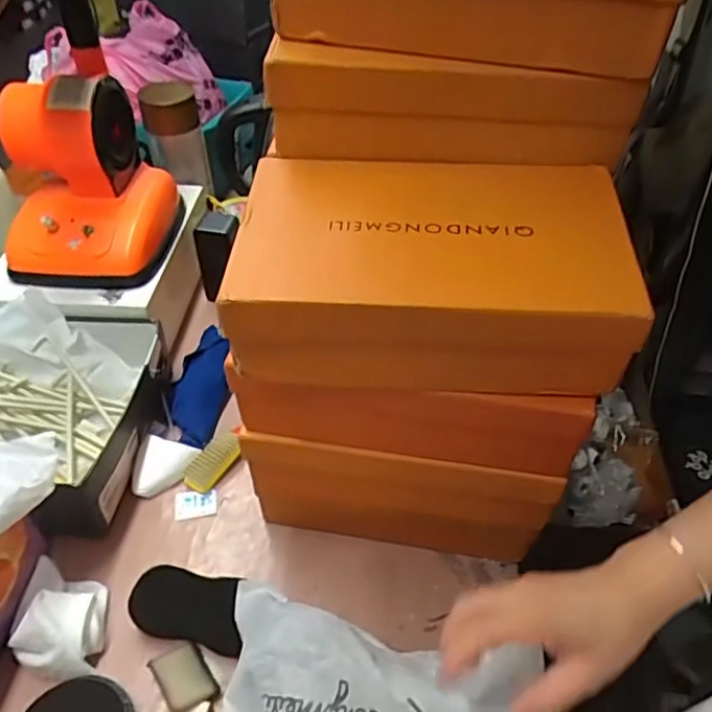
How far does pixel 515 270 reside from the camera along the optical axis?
582 millimetres

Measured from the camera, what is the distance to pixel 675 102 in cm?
92.6

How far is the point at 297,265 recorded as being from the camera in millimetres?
493

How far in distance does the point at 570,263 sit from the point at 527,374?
17.8 centimetres

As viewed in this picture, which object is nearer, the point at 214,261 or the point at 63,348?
the point at 63,348

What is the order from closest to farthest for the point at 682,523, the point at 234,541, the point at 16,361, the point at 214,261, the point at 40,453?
the point at 682,523 < the point at 40,453 < the point at 234,541 < the point at 16,361 < the point at 214,261

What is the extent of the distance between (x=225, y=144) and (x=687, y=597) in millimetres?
880

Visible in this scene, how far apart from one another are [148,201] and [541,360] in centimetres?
61.2

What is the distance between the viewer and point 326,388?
1.591 ft

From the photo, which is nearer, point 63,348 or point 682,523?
point 682,523

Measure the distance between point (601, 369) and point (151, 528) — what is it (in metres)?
0.503

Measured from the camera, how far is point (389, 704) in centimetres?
45.4

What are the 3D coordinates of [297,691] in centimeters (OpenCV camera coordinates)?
(-4.6, 26.5, 49.4)

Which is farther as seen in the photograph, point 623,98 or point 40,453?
point 40,453

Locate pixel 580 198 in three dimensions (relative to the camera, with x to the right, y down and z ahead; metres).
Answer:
(0.192, -0.134, 0.530)

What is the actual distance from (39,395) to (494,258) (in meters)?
0.571

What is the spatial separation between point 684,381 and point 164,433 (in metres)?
1.037

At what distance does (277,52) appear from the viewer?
47.4 centimetres

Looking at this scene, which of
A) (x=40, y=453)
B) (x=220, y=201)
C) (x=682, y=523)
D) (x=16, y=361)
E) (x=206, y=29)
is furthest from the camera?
(x=206, y=29)

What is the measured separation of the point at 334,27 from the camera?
1.567 ft

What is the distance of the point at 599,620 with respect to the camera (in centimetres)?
38.4

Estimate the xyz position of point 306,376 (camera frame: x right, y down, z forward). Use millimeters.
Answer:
(-37, 16, 475)

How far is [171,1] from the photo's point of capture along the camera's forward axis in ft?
4.022
